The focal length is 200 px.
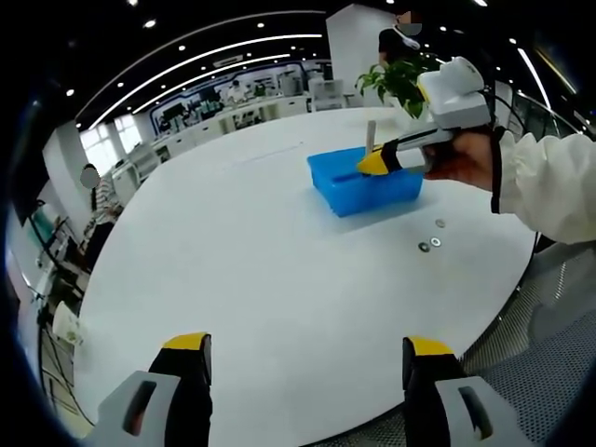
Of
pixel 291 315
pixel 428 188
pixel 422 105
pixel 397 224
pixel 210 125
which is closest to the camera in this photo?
pixel 291 315

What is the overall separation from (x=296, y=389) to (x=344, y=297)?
9.9 cm

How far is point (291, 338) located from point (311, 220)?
0.529 feet

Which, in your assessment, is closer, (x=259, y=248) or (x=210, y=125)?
(x=259, y=248)

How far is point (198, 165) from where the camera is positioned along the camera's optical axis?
558 mm

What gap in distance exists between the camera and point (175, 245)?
0.912 feet

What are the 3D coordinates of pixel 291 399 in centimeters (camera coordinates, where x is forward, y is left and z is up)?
(12.3, 1.5, -13.0)

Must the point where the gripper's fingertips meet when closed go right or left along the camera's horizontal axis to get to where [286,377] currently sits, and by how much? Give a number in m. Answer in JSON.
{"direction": "left", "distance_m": 0.023}

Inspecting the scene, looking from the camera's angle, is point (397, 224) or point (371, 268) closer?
point (371, 268)

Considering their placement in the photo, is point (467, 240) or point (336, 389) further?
point (467, 240)

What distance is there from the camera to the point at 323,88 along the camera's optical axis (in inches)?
83.21

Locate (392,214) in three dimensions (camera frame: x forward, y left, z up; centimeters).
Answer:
(26.0, -11.8, 3.9)

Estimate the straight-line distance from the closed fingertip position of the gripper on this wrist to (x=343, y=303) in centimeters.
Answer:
7.3

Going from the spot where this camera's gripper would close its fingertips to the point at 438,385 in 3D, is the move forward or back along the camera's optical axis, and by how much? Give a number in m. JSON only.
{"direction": "back", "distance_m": 0.066}

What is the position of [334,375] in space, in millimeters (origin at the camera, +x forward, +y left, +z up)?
(135, -21, -111)

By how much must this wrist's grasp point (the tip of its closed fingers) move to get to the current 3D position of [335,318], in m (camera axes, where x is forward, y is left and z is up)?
(0.056, -0.021, -0.013)

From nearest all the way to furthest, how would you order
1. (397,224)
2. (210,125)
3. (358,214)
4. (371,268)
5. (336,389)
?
(336,389), (371,268), (397,224), (358,214), (210,125)

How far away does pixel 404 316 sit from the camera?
0.530 feet

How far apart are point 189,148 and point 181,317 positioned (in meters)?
2.682

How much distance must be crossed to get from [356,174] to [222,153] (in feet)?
1.656

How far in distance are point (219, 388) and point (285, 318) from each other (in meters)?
0.099

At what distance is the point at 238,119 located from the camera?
3.473m

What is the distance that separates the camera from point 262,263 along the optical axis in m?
0.230

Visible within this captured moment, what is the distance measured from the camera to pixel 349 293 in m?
0.188

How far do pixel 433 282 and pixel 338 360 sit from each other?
12.8 centimetres

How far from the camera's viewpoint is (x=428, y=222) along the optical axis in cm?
24.2

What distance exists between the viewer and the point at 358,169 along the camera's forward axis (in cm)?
23.3
